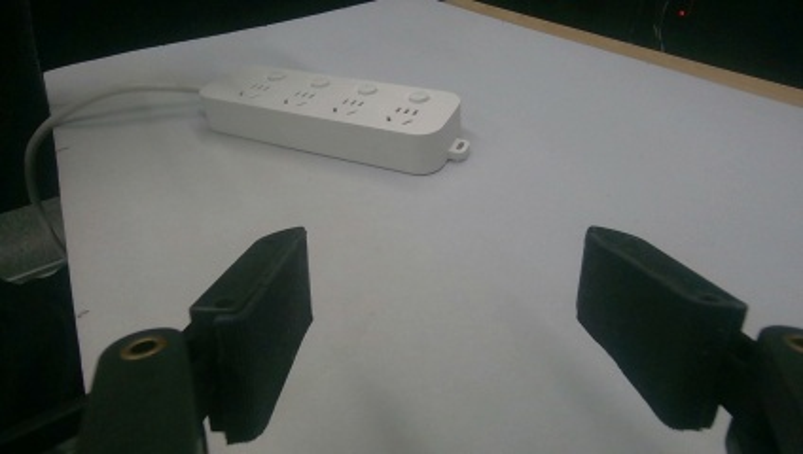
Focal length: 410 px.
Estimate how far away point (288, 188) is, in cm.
26.9
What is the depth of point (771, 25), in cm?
94.7
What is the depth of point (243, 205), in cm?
25.7
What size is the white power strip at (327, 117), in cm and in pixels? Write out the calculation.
True span ≈ 19.7 cm
Edge pixels: (203, 100), (457, 136)
Span in pixels = √((457 − 203)² + (136 − 100)²) = 257 px
